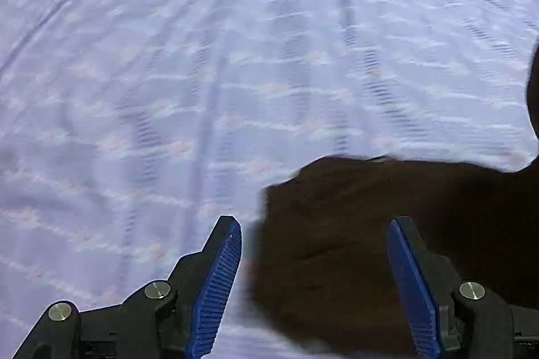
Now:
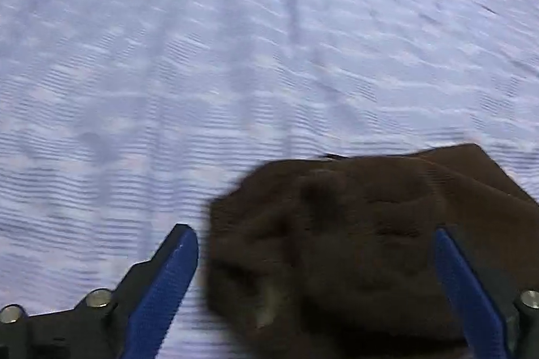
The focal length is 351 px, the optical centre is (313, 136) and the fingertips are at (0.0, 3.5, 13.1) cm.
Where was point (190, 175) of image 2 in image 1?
[237, 166]
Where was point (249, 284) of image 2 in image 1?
[296, 280]
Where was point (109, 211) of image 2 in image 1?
[149, 195]
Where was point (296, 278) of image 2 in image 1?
[343, 276]
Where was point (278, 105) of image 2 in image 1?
[329, 103]
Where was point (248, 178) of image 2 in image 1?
[300, 173]
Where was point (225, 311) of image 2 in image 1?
[269, 306]
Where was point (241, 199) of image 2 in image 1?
[293, 194]
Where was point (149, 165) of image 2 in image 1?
[194, 152]
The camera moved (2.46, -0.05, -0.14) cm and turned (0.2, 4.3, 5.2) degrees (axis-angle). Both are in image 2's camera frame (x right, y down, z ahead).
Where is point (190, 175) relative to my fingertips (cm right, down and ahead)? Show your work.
Match in image 1: (237, 166)
Lens distortion: too large to triangulate
Estimated depth ≈ 31.5 cm
Right of the camera ≈ -11.6 cm
Down from the camera ≈ 3.7 cm
Offset = (right, down, depth) - fingertips = (-11.6, 3.7, 31.5) - (0.0, 3.5, 13.1) = (-11.6, 0.2, 18.4) cm
If I closed now, would that point be between the fingertips? no
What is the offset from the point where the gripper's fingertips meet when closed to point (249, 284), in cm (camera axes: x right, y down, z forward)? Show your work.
Match in image 1: (296, 280)
Lens distortion: too large to triangulate
Estimated depth ≈ 22.6 cm
Right of the camera ≈ -4.5 cm
Down from the camera ≈ 10.3 cm
Offset = (right, down, depth) - fingertips = (-4.5, 10.3, 22.6) - (0.0, 3.5, 13.1) = (-4.5, 6.8, 9.5) cm
If I closed now, would that point be between the fingertips? no
